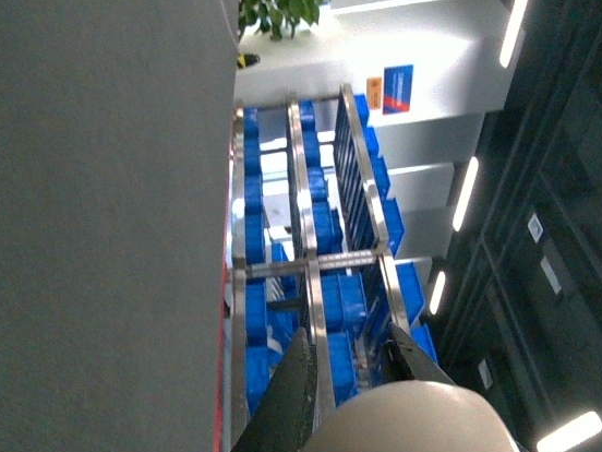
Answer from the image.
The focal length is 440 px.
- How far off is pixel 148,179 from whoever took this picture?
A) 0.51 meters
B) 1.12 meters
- A
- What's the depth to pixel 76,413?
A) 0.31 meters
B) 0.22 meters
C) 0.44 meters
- A
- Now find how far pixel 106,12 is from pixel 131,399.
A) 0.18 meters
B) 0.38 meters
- B
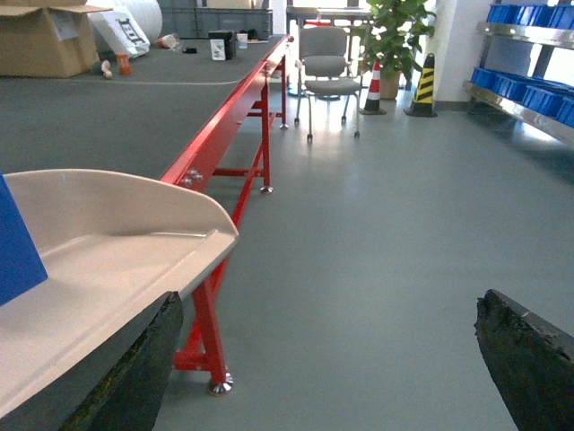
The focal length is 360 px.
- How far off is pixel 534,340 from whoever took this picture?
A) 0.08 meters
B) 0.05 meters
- A
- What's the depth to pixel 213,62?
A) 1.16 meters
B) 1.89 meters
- B
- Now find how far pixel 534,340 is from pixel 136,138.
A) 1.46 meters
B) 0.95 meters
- B
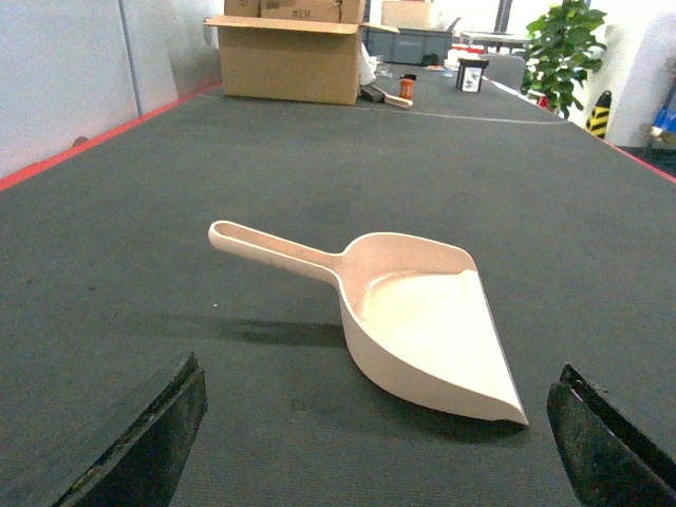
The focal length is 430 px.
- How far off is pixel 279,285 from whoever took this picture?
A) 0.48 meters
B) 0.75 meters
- A
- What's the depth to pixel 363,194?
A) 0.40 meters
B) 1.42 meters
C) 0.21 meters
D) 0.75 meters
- D
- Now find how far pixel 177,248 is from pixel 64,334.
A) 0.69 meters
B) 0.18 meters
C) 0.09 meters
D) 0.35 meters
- B
